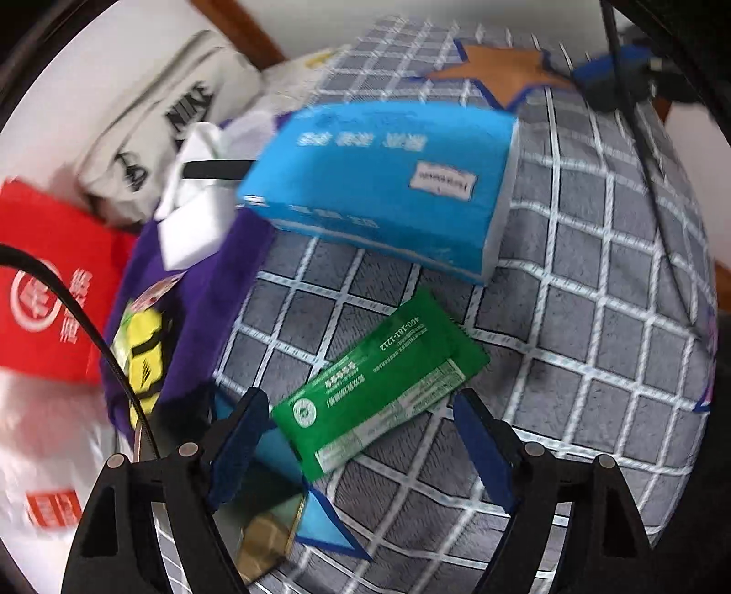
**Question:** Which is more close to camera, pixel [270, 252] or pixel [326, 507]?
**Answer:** Pretty sure it's pixel [326, 507].

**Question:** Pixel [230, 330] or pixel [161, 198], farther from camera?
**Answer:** Probably pixel [161, 198].

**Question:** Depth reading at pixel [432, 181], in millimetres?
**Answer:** It's 112 millimeters away.

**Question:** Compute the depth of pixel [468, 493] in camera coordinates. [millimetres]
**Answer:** Somewhere near 123 millimeters.

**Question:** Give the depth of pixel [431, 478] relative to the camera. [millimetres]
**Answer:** It's roughly 132 millimeters from the lens.

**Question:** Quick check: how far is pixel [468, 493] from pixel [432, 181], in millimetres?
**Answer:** Roughly 159 millimeters in a straight line.

